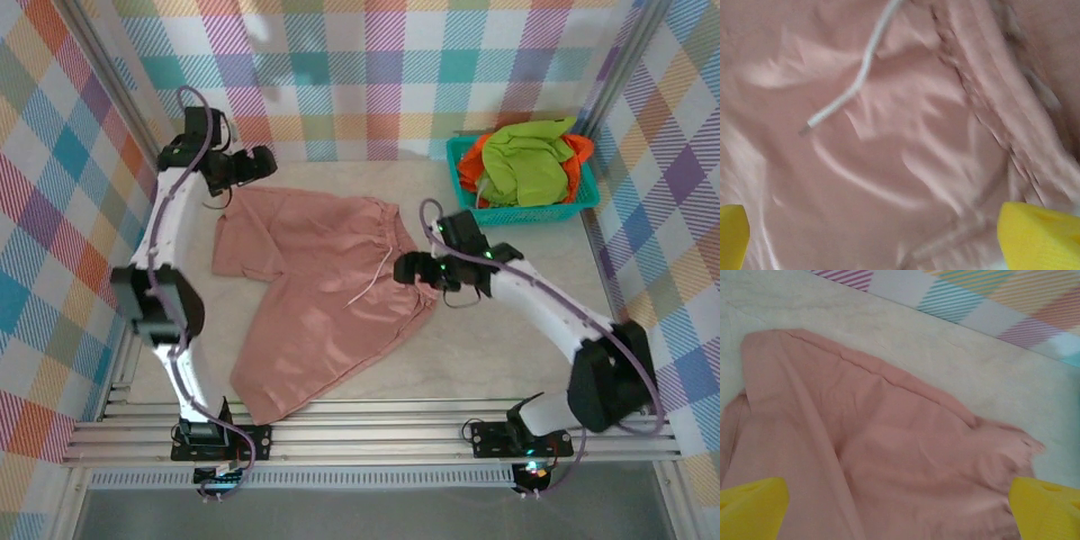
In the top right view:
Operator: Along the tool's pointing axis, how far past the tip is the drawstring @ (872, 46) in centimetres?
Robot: About 17.3 centimetres, forward only.
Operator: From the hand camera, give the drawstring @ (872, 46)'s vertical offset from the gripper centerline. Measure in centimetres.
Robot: Just 1.0 centimetres up.
